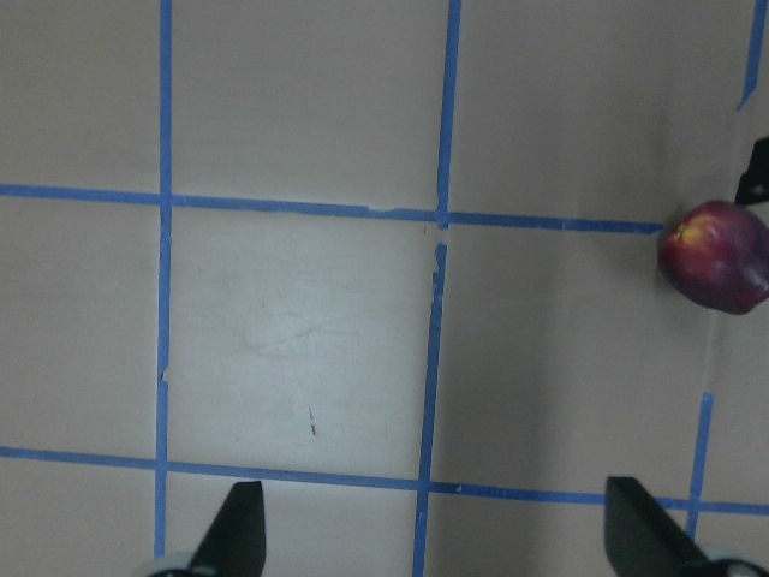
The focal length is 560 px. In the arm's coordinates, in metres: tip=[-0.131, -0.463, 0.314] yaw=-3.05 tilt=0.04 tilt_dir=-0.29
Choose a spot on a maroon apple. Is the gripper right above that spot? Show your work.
Maroon apple: pixel (714, 255)
Where the gripper would land: (418, 319)
Error right in the picture ~ 0.222 m
Error up in the picture ~ 0.054 m
Picture right, in the arm's axes = (cos(yaw), sin(yaw)) = (cos(-3.05), sin(-3.05)) = (-0.996, -0.091)
Picture up, in the arm's axes = (-sin(yaw), cos(yaw)) = (0.091, -0.996)
Move = error right * picture right + error up * picture up = 0.222 * (-0.996, -0.091) + 0.054 * (0.091, -0.996) = (-0.216, -0.074) m
Goal = tip + move = (-0.131, -0.463) + (-0.216, -0.074) = (-0.347, -0.537) m
Length of the move = sqrt((-0.216)**2 + (-0.074)**2) = 0.228 m
Lined up (within 0.02 m)? 0.228 >= 0.02, so no
